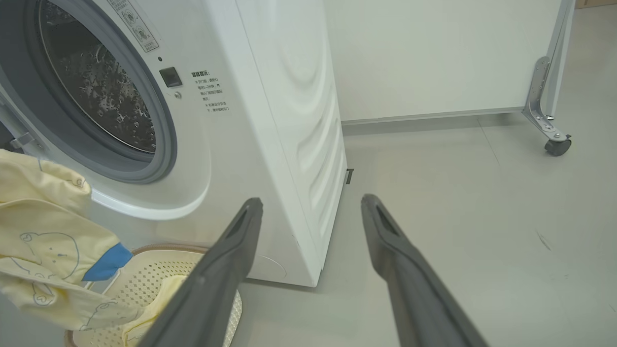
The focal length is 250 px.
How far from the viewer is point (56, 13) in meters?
0.405

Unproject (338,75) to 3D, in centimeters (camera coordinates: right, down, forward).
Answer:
(10.8, -34.4, 87.8)

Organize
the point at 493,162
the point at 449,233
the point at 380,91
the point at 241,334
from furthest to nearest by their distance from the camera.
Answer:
the point at 380,91, the point at 493,162, the point at 449,233, the point at 241,334

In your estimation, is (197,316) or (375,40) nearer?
(197,316)

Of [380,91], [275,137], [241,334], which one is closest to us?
[275,137]

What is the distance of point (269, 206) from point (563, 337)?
0.530 m

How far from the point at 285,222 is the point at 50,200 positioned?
0.988 ft

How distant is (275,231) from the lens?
42.8cm

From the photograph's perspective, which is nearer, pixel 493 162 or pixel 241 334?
pixel 241 334

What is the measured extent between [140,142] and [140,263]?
0.280 metres

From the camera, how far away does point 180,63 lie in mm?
273

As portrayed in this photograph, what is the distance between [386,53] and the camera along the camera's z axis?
2.635 ft

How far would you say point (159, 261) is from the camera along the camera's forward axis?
58.6cm

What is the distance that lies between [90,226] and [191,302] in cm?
36.9

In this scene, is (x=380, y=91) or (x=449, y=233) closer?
(x=449, y=233)

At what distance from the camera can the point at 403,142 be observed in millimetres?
927

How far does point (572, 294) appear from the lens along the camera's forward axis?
425 mm

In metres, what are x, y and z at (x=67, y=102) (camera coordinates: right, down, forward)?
(-0.481, -0.142, 0.486)

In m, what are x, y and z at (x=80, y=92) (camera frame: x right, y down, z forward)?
(-0.467, -0.166, 0.502)

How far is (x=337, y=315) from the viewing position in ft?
1.636

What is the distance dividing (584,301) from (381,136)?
727 mm

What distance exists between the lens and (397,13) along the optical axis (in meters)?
0.729

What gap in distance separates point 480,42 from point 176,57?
85.1 centimetres
